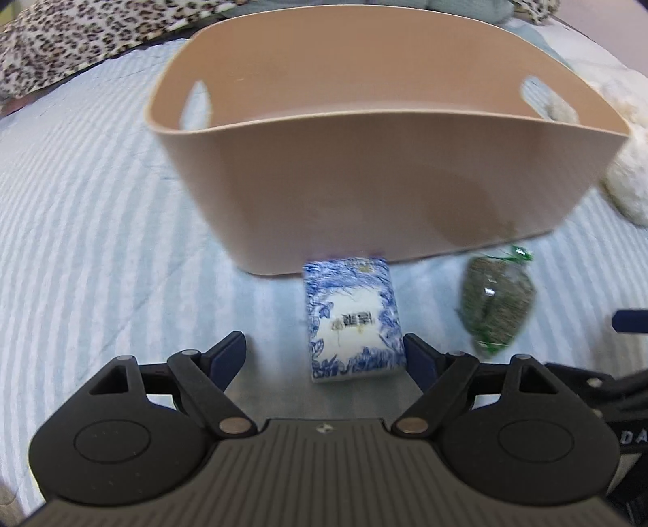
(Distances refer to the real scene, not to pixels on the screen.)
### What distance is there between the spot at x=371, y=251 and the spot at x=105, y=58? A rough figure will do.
~27 inches.

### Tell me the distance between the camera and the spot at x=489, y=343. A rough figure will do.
~6 inches.

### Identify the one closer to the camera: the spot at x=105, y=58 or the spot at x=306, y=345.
The spot at x=306, y=345.

